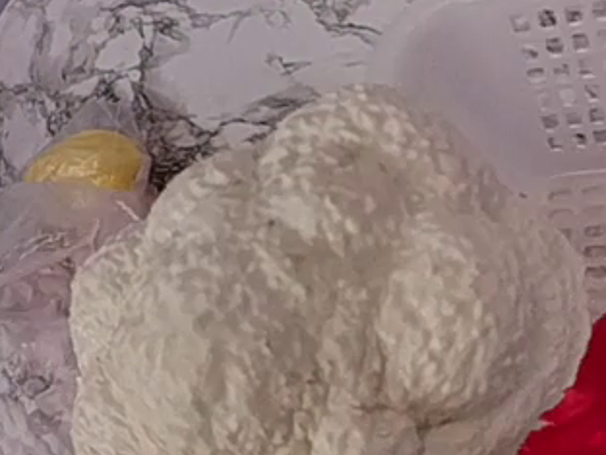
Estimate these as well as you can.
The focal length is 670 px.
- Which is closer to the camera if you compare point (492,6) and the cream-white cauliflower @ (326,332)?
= cream-white cauliflower @ (326,332)
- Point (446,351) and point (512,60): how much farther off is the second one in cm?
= 16.8
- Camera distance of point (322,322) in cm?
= 7.9
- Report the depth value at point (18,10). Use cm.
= 64.6
